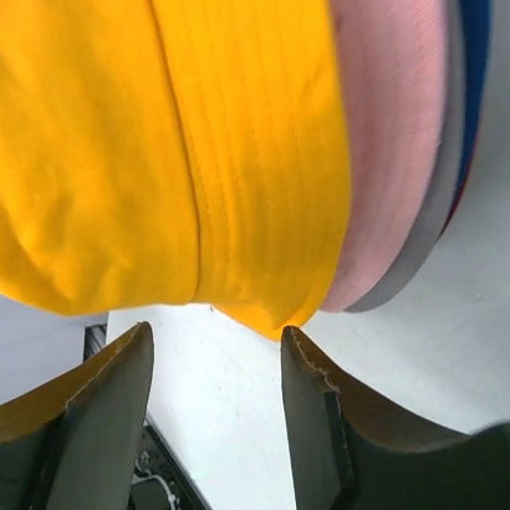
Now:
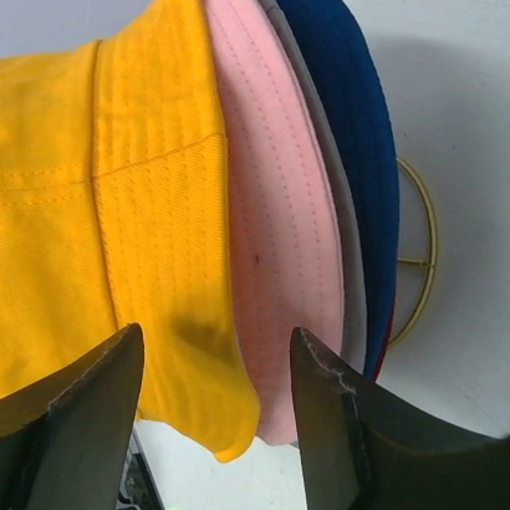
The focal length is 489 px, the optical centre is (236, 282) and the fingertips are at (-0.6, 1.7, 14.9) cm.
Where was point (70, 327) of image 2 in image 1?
[127, 141]
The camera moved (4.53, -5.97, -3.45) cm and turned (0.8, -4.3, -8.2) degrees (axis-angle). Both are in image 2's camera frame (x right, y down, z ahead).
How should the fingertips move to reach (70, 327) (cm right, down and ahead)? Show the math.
Same point in image 1: (127, 141)
Lens distortion: small
Corrected for the turn = (127, 141) rotated by (-0.8, 4.3, 8.2) degrees = (185, 139)
Parallax in y = 139 - 327 = -188 px
Pixels from centre = 139 - 282 = -143 px
Depth = (focal length * move down - pixels from centre * move ahead) / parallax = (489 * (-5.97) - (-143) * (-3.45)) / (-188) = (-2919.33 - 493.35) / (-188) = -3412.68 / (-188) = 18.2 cm
Right of the camera = (x - centre x) * depth / focal length = (70 - 236) * 18.2 / 489 = -6.2 cm
Down from the camera = (y - centre y) * depth / focal length = (327 - 282) * 18.2 / 489 = 1.7 cm
Offset = (right, down, depth) - fingertips = (-6.2, 1.7, 18.2) - (-0.6, 1.7, 14.9) = (-5.6, 0.0, 3.3) cm
Is that point where the fingertips would close? no
